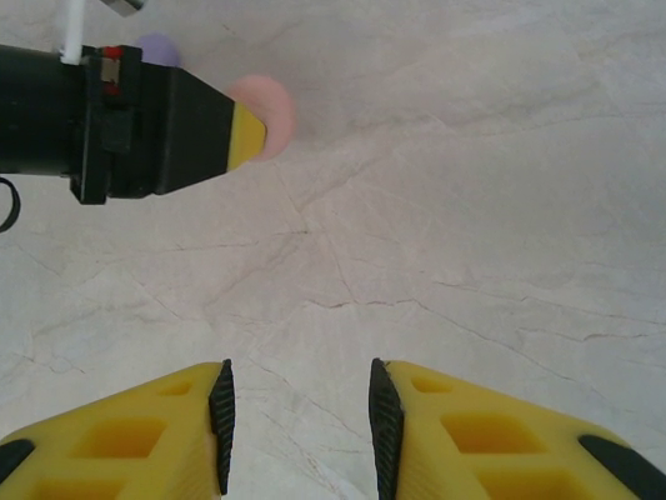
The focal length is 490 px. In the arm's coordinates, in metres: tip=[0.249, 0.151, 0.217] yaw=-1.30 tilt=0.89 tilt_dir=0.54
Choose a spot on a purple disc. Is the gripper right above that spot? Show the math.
Purple disc: pixel (158, 49)
Spot straight below the gripper: (416, 394)
Error right in the image ≈ -0.183 m
Error up in the image ≈ 0.271 m
Image right, in the arm's axes = (cos(yaw), sin(yaw)) = (cos(-1.30), sin(-1.30)) = (0.267, -0.964)
Image up, in the arm's axes = (-sin(yaw), cos(yaw)) = (0.964, 0.267)
Move = error right × image right + error up × image up = -0.183 × (0.267, -0.964) + 0.271 × (0.964, 0.267) = (0.212, 0.249) m
New position = tip + move = (0.249, 0.151) + (0.212, 0.249) = (0.461, 0.400) m
Length of the move = √(0.212² + 0.249²) = 0.327 m
Lined up (within 0.02 m)? 0.327 ≥ 0.02, so no
